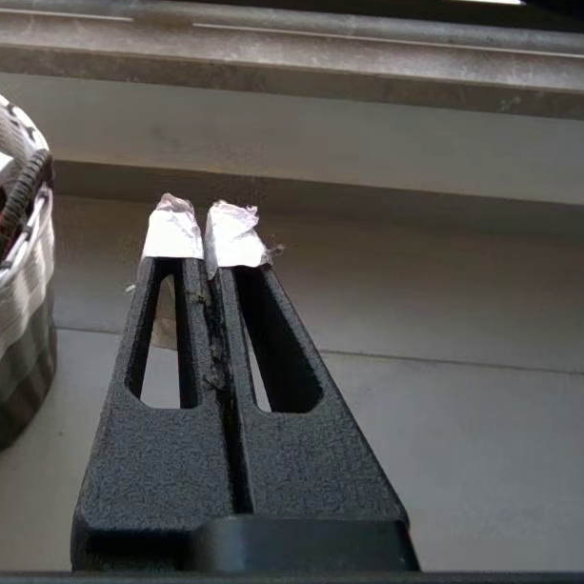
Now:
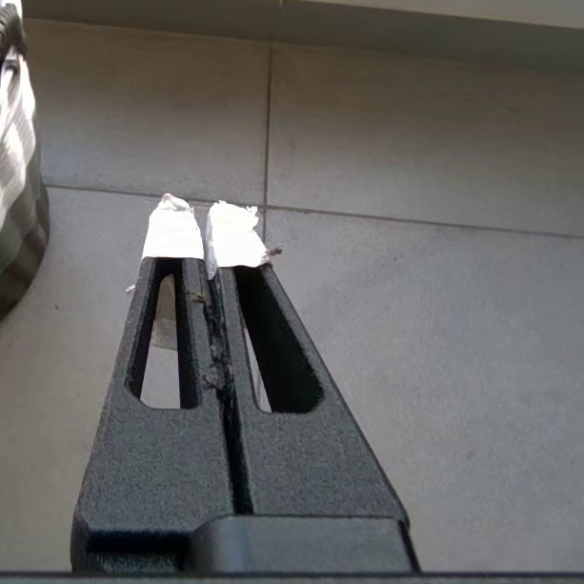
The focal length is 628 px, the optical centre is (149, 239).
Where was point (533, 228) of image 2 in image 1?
[488, 360]
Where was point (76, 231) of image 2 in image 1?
[80, 367]
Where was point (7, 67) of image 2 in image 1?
[40, 195]
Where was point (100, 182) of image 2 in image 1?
[102, 324]
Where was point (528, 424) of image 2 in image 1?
[510, 543]
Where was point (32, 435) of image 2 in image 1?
[34, 558]
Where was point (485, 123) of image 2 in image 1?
[433, 274]
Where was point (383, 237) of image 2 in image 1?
[354, 370]
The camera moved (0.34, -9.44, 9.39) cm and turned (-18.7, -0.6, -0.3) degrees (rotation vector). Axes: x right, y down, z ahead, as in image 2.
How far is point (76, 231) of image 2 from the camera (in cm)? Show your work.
Match in image 1: (80, 367)
Lens distortion: small
Corrected for the turn = (80, 367) rotated by (18.7, 0.6, 0.3) degrees = (87, 160)
Parallax in y = 160 - 231 = -71 px
Pixels from centre = 160 - 239 = -79 px
Depth = (focal length * move down - pixels from centre * move ahead) / parallax = (628 * (-9.44) - (-79) * 9.39) / (-71) = (-5928.32 - (-741.81)) / (-71) = -5186.51 / (-71) = 73.0 cm
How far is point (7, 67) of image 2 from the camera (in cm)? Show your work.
Match in image 1: (40, 195)
Lens distortion: small
Corrected for the turn = (40, 195) rotated by (18.7, 0.6, 0.3) degrees = (39, -24)
Parallax in y = -24 - 67 = -91 px
Pixels from centre = -24 - 239 = -263 px
Depth = (focal length * move down - pixels from centre * move ahead) / parallax = (628 * (-9.44) - (-263) * 9.39) / (-91) = (-5928.32 - (-2469.57)) / (-91) = -3458.75 / (-91) = 38.0 cm
